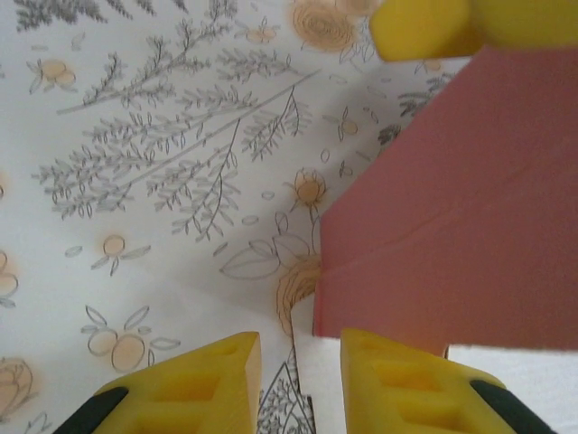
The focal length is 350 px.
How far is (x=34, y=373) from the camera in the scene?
4.73 inches

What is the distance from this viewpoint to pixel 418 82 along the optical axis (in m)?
0.223

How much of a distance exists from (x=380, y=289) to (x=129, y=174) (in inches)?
4.64

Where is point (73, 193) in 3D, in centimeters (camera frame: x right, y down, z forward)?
(-9.2, -1.0, 14.6)

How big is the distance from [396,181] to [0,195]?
0.151m

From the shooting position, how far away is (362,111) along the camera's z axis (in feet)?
0.664

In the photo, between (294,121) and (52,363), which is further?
(294,121)

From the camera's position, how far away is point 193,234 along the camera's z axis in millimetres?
152

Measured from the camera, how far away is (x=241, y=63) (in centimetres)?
19.5

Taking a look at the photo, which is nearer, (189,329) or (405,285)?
(405,285)

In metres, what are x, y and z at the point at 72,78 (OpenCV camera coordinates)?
(-0.105, -0.067, 0.166)

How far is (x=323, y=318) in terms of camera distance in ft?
0.478

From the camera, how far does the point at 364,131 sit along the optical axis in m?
0.197

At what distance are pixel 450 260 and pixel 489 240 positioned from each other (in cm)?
1.2

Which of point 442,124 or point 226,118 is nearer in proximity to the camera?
point 442,124

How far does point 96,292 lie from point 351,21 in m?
0.218

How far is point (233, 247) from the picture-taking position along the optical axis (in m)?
0.154

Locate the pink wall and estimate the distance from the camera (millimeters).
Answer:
(452, 227), 74 millimeters
